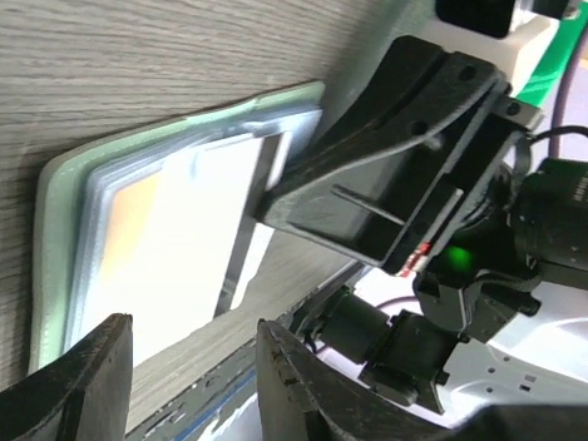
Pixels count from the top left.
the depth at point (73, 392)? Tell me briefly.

Point (73, 392) has a depth from the camera of 8.1 cm.

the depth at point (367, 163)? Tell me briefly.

Point (367, 163) has a depth from the camera of 24.4 cm.

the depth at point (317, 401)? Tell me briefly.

Point (317, 401) has a depth from the camera of 8.2 cm.

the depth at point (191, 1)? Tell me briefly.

Point (191, 1) has a depth from the camera of 14.2 cm.

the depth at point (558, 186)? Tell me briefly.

Point (558, 186) has a depth from the camera of 30.9 cm.

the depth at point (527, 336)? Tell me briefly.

Point (527, 336) has a depth from the camera of 37.9 cm.

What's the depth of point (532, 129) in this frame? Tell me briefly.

The estimated depth of point (532, 129) from the camera is 25.8 cm.

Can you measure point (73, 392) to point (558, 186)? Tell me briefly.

Going straight from point (73, 392) to point (558, 186) covers 28.8 cm.

